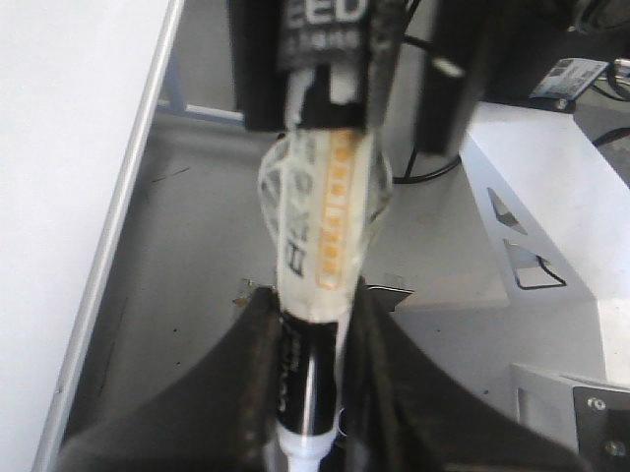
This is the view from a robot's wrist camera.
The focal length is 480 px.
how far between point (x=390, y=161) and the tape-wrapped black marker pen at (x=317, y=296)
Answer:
About 1192 mm apart.
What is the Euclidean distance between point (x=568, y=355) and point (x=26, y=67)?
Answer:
I'd say 528 mm.
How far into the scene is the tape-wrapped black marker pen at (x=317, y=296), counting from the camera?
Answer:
Looks like 97 mm.
